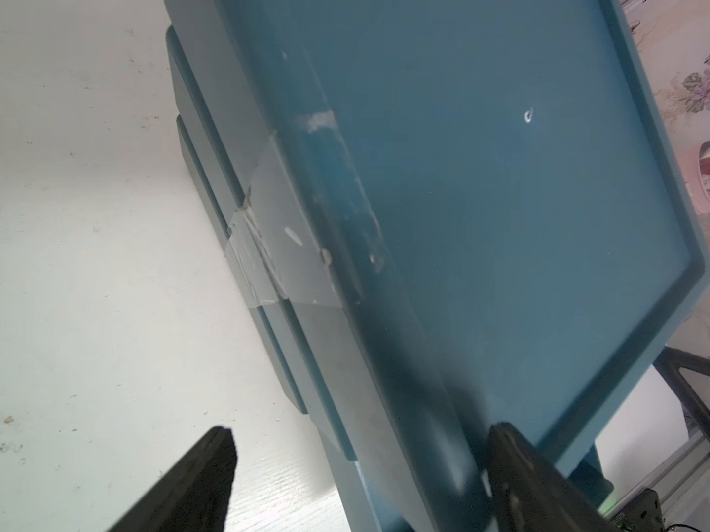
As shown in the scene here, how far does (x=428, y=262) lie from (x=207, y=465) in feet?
0.248

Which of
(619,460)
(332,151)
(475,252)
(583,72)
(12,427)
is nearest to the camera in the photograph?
(332,151)

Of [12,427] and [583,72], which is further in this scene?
[12,427]

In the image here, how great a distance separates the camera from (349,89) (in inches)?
3.60

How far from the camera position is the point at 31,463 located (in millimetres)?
225

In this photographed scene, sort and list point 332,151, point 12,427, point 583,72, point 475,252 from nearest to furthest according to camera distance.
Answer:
1. point 332,151
2. point 475,252
3. point 583,72
4. point 12,427

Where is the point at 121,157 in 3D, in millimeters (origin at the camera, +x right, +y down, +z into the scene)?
(-179, -79, 257)

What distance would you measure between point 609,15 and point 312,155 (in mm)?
173

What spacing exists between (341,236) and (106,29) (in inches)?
12.32

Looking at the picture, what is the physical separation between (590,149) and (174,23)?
0.556ft

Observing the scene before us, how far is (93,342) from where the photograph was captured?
9.51 inches

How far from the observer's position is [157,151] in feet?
0.875

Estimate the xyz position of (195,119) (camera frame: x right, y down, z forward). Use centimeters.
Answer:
(-6.7, -5.8, 13.9)

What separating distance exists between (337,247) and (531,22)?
12.6cm

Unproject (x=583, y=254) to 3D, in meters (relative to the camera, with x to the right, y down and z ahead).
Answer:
(0.092, -0.004, 0.130)

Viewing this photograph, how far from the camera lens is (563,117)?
0.434 feet

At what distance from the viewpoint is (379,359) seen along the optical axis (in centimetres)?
8.1

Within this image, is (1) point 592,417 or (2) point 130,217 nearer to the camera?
(1) point 592,417

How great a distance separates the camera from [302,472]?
29.1 cm

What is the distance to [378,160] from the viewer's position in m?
0.094

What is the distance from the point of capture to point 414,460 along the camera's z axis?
8.3cm

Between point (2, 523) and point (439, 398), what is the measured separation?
0.985ft
